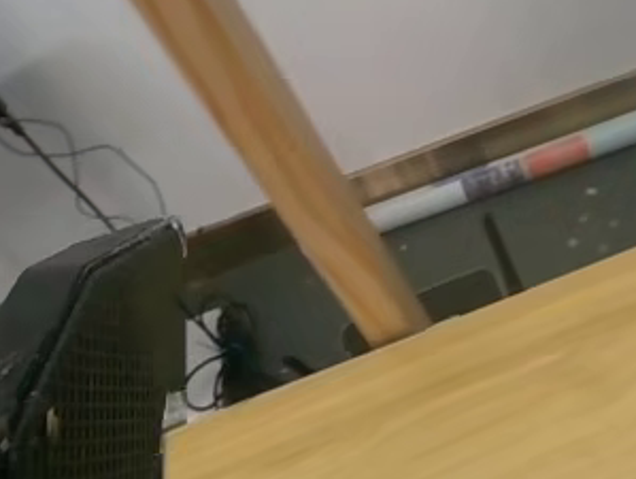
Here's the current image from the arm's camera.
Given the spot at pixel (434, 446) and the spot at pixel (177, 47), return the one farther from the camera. The spot at pixel (434, 446) is farther.
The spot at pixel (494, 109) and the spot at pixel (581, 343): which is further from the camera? Looks like the spot at pixel (494, 109).
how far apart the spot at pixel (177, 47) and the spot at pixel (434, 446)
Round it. Best guess: 20 centimetres.
